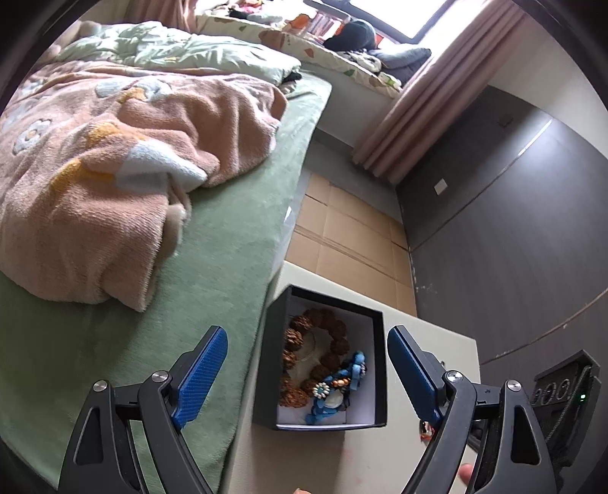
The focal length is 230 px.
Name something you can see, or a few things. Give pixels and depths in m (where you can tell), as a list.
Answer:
- brown beaded bracelet [300,342]
- green sheet [213,274]: 0.226 m
- black jewelry box [376,364]: 0.201 m
- dark wall [512,227]
- pink blanket [95,182]
- cream table [429,342]: 0.323 m

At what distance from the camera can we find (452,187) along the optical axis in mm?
1074

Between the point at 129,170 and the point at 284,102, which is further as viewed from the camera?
the point at 284,102

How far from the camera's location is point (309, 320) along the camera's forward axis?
197 mm

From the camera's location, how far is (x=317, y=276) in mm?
288

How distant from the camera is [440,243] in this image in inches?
41.49

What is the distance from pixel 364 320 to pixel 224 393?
151 mm

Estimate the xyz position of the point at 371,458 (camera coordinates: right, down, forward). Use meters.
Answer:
(0.073, 0.216, 0.187)

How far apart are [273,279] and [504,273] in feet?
2.843

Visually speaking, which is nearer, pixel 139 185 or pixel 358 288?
pixel 139 185

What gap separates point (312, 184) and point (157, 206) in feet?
3.648

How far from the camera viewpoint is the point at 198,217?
9.83 inches

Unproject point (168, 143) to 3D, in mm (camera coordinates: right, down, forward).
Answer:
(-149, -130, 196)

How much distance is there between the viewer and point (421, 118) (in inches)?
43.78

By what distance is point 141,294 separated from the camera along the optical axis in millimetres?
154

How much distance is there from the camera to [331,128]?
1.445 m

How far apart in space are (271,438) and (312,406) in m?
0.051

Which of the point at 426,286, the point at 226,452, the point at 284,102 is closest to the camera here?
the point at 226,452
